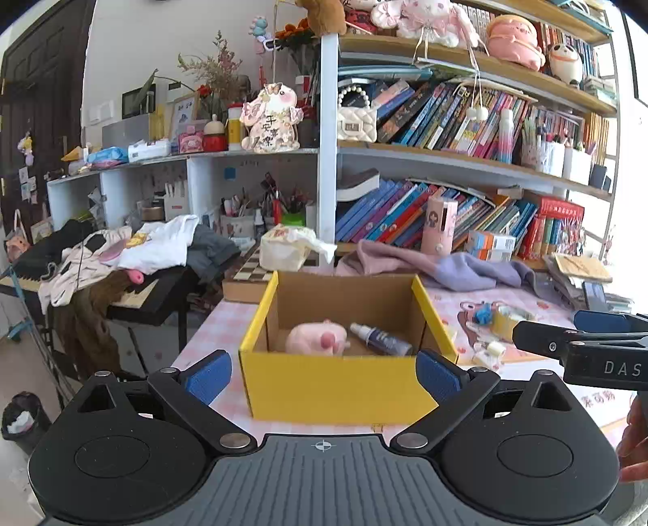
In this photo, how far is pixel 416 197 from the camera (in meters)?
0.804

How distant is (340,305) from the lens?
0.520m

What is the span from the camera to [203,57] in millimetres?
813

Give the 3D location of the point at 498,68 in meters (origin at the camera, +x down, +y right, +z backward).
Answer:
(-0.583, 0.476, -0.574)

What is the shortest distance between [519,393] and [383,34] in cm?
85.5

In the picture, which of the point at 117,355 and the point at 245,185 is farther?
the point at 245,185

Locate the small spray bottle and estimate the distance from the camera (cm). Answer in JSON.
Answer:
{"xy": [380, 344], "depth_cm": 47.5}

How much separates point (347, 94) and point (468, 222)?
0.502 metres

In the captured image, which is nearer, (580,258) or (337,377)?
(337,377)

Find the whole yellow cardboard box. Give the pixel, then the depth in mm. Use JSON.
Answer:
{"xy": [340, 388], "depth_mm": 323}

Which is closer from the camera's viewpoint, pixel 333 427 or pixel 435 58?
pixel 333 427

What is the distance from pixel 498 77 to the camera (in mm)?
628

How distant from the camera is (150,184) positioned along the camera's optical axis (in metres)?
1.060

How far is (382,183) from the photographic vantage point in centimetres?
80.6

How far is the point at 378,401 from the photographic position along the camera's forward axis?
0.332 m

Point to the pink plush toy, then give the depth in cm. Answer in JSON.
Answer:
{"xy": [316, 338], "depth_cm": 40.4}

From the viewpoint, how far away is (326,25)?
1.731ft

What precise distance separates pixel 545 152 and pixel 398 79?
451 millimetres

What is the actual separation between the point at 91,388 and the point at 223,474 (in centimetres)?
5.9

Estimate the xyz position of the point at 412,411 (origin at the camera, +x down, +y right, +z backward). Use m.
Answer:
(0.164, 0.109, -0.341)
